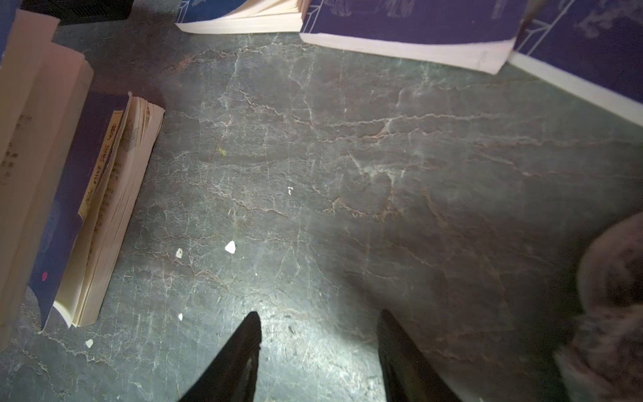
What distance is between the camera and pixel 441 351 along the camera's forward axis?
0.118 meters

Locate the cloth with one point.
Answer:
[612,295]

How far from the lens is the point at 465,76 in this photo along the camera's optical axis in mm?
137

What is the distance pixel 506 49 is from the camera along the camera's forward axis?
117 millimetres

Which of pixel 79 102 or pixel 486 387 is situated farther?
pixel 79 102

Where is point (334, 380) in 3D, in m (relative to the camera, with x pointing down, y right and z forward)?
(0.099, 0.010, 0.132)

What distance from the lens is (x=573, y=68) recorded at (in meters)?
0.112

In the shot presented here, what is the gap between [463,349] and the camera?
11.5 centimetres

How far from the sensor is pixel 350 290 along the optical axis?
0.137 m

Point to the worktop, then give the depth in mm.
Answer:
(347, 174), 150 mm

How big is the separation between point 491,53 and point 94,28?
42.0 cm

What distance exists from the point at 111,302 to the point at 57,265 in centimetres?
5.0

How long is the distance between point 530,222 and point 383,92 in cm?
10.7

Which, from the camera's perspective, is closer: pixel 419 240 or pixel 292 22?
pixel 419 240

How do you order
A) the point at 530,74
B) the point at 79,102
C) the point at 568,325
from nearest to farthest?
1. the point at 568,325
2. the point at 530,74
3. the point at 79,102

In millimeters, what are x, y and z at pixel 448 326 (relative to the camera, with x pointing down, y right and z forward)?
(63, 69, 119)

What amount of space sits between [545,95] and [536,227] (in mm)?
67

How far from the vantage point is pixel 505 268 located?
11.6cm

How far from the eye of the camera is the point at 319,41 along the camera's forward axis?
0.559 feet
